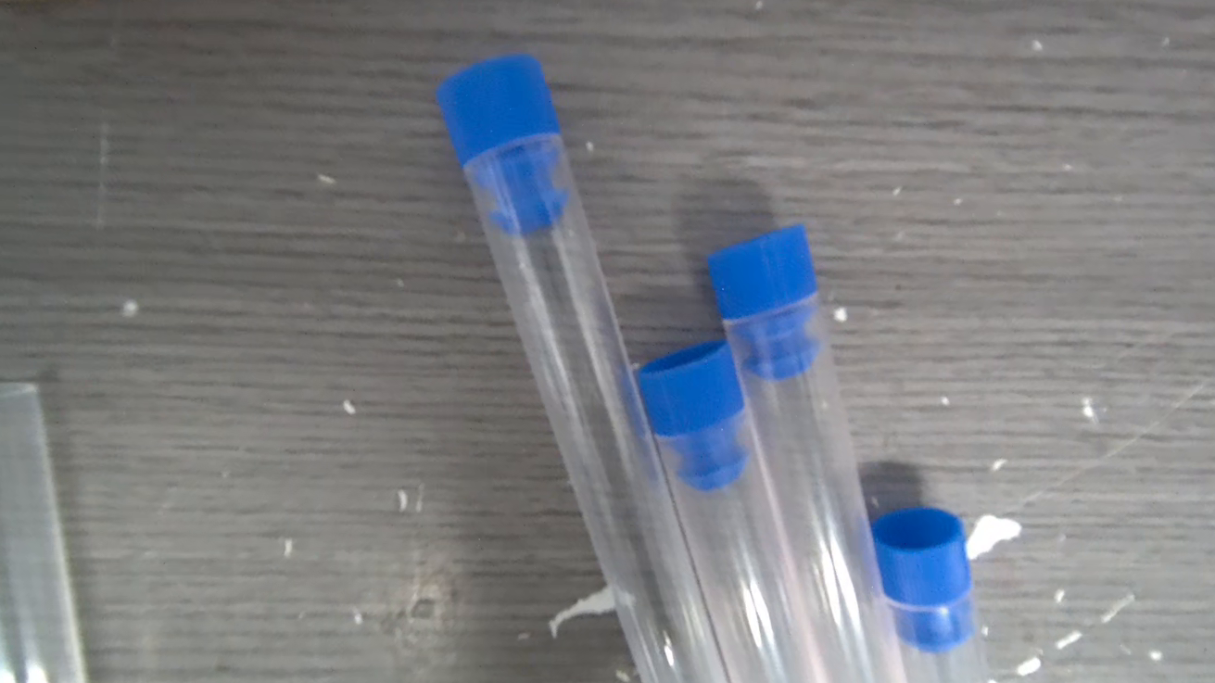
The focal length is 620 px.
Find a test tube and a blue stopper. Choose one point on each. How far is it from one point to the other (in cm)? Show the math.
Test tube: at (923, 561), depth ≈ 10.2 cm
Blue stopper: at (763, 271), depth ≈ 9.0 cm
Gap in the image plane ≈ 5.1 cm
Depth gap = 10.2 - 9.0 = 1.2 cm
Straight-line distance = √(gap in the image plane² + depth gap²) = √(5.1² + 1.2²) = 5.2 cm
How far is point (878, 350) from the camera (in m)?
0.108
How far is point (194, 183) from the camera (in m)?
0.095
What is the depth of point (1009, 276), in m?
0.107
